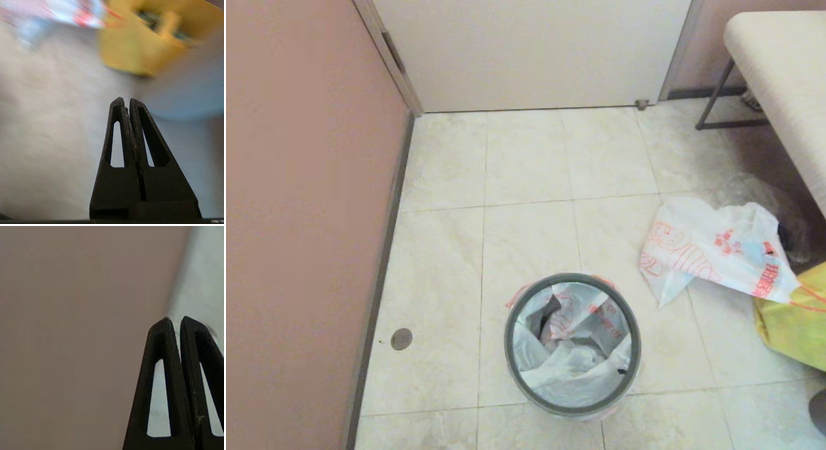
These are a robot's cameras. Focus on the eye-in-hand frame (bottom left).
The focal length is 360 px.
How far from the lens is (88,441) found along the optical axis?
0.659m

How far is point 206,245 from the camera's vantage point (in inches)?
31.37

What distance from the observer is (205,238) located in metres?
0.802

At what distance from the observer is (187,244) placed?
79.7cm

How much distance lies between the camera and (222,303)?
0.752 meters

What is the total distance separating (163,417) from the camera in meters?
0.731
